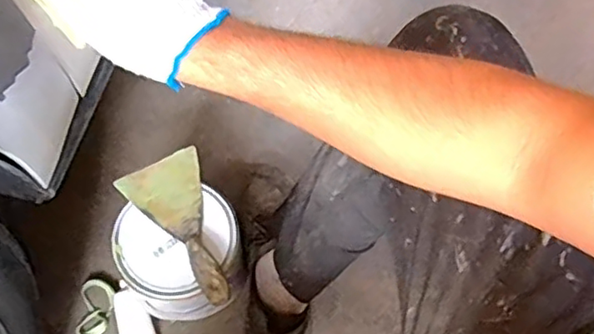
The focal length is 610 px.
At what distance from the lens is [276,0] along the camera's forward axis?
109.0 cm

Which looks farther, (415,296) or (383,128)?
(415,296)

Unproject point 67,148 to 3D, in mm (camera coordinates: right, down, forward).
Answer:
(-279, -23, 745)

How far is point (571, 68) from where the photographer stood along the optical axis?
3.523 ft

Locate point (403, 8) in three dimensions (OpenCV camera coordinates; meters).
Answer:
(0.195, -0.289, 1.117)

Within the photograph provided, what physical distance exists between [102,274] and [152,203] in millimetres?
190

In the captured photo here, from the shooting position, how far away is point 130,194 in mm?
782

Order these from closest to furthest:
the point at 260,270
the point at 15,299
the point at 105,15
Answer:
the point at 105,15, the point at 15,299, the point at 260,270

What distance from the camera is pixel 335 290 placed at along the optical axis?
0.882m

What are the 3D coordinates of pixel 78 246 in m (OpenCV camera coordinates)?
(-0.336, 0.122, 0.938)

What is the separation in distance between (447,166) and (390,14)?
0.787 m

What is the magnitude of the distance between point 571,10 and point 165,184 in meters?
0.792

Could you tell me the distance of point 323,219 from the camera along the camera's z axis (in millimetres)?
660

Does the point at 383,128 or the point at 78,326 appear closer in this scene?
the point at 383,128

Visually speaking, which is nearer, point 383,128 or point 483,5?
point 383,128

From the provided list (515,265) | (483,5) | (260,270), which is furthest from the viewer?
(483,5)

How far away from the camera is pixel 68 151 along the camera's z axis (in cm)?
75.2

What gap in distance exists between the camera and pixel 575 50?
42.61 inches

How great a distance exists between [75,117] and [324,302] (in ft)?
1.399

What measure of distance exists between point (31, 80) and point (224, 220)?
29.7cm

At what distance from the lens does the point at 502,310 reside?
466 millimetres

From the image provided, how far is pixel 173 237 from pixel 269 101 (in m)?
0.437

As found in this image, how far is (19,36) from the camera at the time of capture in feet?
1.746
